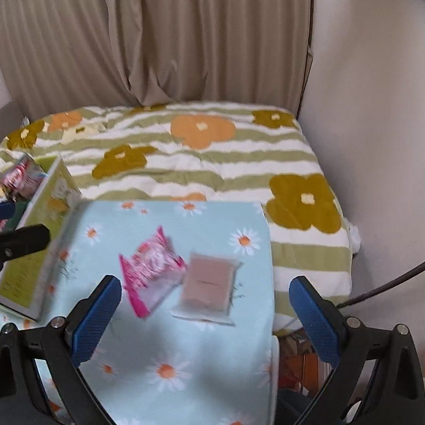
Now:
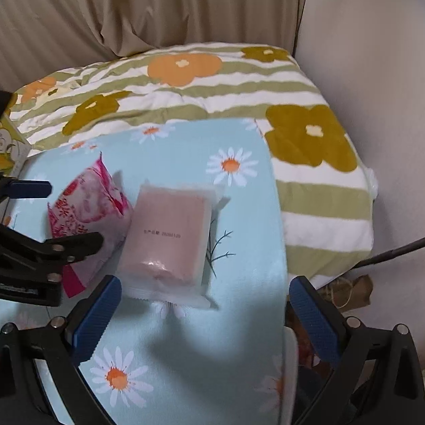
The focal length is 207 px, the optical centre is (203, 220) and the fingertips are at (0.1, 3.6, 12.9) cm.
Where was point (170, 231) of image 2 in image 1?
[211, 282]
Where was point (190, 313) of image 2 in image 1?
[218, 328]
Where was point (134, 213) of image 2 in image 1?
[188, 270]
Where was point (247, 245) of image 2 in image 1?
[252, 291]
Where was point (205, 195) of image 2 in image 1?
[231, 262]
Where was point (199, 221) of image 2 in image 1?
[227, 276]
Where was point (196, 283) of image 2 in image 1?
[224, 311]
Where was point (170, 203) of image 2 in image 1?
[209, 265]
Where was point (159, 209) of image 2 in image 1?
[204, 269]
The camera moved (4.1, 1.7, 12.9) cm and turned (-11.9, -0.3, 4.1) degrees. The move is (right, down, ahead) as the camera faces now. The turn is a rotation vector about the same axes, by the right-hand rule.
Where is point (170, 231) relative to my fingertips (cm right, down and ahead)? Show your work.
Same point in image 1: (211, 282)
Lens distortion: small
Corrected for the turn = (211, 282) rotated by (11.9, 0.3, -4.1) degrees = (215, 237)
Shift in x = 215 - 170 = 45 px
Pixels from centre = 215 - 203 = 12 px
Depth = (focal length * move right - pixels from centre * move ahead) / shift = (207 * 4.1 - 12 * 12.9) / 45 = (848.7 - 154.8) / 45 = 693.9 / 45 = 15.4 cm
Right of the camera = (x - centre x) * depth / focal length = (170 - 203) * 15.4 / 207 = -2.5 cm
Down from the camera = (y - centre y) * depth / focal length = (231 - 220) * 15.4 / 207 = 0.8 cm
Offset = (right, down, depth) - fingertips = (-2.5, 0.8, 15.4) - (0.1, 3.6, 12.9) = (-2.6, -2.8, 2.5) cm
Between the fingers? no
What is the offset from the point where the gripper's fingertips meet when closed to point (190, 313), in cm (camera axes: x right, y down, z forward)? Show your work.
Same point in image 1: (218, 328)
Lens distortion: too large to triangulate
Estimated depth ~ 15.5 cm
Right of the camera ~ -1.1 cm
Down from the camera ~ 7.5 cm
Offset = (right, down, depth) - fingertips = (-1.1, 7.5, 15.5) - (0.1, 3.6, 12.9) = (-1.2, 3.9, 2.6) cm
Between the fingers? no
